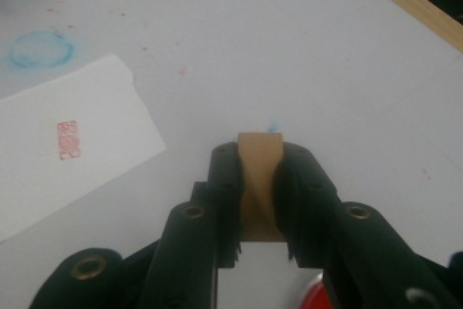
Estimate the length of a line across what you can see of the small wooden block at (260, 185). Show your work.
Physical span: about 3.6 cm
Edges: (260, 133), (261, 240)
Apparent span = sqrt((261 - 260)^2 + (240 - 133)^2) = 107 px
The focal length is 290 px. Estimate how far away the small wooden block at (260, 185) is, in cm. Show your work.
Depth = focal length * physical span / apparent span = 290 * 3.6 / 107 = 9.8 cm
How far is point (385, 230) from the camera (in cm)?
6.5
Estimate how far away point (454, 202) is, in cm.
23.6
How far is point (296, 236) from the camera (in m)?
0.080
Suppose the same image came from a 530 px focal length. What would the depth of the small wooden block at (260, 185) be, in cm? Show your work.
Depth = focal length * physical span / apparent span = 530 * 3.6 / 107 = 17.8 cm
